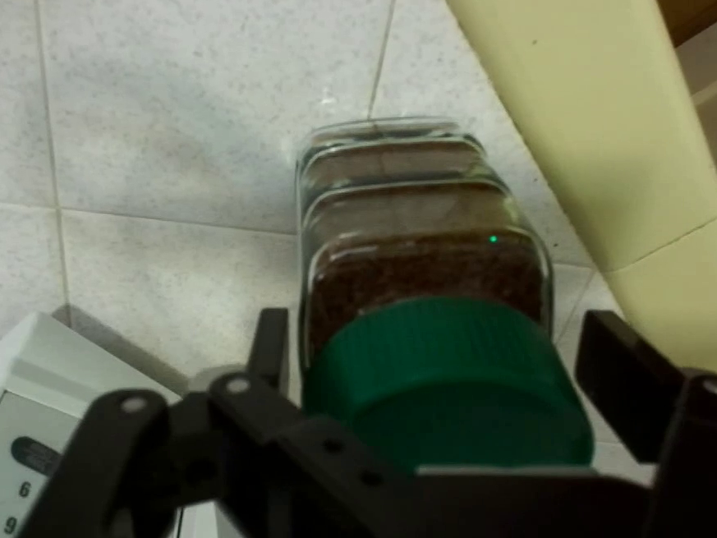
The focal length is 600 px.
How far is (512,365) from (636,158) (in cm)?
12.9

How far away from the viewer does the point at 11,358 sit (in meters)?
0.195

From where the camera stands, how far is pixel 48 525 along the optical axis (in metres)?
0.080

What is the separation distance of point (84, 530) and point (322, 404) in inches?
2.55

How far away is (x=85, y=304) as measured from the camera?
0.241 meters

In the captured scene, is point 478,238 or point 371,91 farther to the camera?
point 371,91

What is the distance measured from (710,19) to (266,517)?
1267 mm

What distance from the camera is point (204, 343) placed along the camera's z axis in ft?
0.852

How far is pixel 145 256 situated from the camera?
23.1cm

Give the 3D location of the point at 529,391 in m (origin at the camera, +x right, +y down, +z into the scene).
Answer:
(0.036, 0.026, 0.130)

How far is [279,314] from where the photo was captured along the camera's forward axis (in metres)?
0.152

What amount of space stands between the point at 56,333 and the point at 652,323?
246 mm

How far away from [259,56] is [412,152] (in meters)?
0.059

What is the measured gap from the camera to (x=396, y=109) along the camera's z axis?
20.7 centimetres

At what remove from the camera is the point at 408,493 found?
0.268 ft

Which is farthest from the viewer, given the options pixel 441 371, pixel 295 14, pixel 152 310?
pixel 152 310

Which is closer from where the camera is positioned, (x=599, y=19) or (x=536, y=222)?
(x=599, y=19)

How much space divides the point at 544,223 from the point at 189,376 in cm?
16.6

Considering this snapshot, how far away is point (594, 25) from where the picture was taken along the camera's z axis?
0.193m

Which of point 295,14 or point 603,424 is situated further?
point 603,424

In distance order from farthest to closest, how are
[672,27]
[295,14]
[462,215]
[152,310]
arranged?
[672,27]
[152,310]
[295,14]
[462,215]

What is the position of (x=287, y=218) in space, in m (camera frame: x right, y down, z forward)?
(-0.027, -0.019, 0.228)

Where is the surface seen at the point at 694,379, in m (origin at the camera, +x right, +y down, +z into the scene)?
(0.067, 0.022, 0.125)
